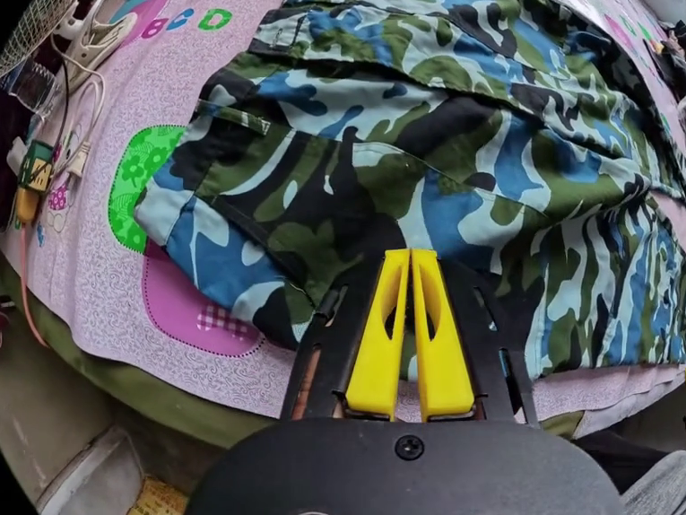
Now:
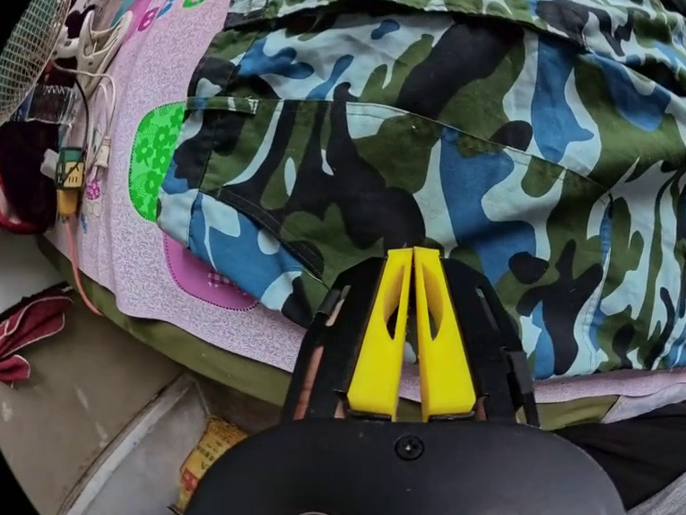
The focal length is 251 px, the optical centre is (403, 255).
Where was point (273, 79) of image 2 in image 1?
[289, 108]
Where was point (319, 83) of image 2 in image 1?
[331, 123]
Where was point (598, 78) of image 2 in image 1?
[550, 147]
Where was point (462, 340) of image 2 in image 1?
on the gripper
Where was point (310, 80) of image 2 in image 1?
[323, 118]
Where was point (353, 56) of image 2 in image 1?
[364, 108]
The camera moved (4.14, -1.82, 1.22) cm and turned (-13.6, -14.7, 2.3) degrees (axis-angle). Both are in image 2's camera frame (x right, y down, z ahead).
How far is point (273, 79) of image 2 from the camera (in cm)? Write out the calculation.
Match in image 1: (289, 108)
Lens distortion: too large to triangulate
Depth by eye ≈ 13.4 cm
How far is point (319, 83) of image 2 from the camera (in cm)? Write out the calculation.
Match in image 1: (331, 123)
Lens distortion: too large to triangulate
Depth by eye ≈ 13.7 cm
